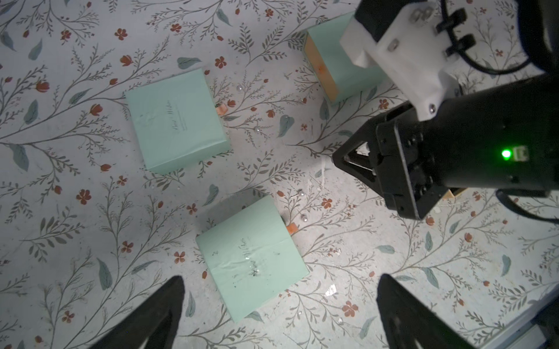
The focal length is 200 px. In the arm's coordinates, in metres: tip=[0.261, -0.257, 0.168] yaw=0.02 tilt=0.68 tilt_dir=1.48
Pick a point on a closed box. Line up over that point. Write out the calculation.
Closed box: at (250, 260)
Spot straight below the gripper: (269, 248)
Error right in the image: about -0.020 m
Error up in the image: about -0.011 m
Image right, in the arm's axes = (cos(yaw), sin(yaw)) = (cos(0.02), sin(0.02)) = (1.000, 0.020)
Image up, in the arm's axes = (-sin(yaw), cos(yaw)) = (-0.020, 1.000)
Move = error right * image right + error up * image up = -0.020 * (1.000, 0.020) + (-0.011) * (-0.020, 1.000) = (-0.020, -0.011) m
New position = tip + move = (0.261, -0.257) + (-0.020, -0.011) = (0.241, -0.268) m
Distance to move = sqrt((-0.020)^2 + (-0.011)^2) = 0.023 m
Already lined up (within 0.02 m)? 0.023 >= 0.02, so no
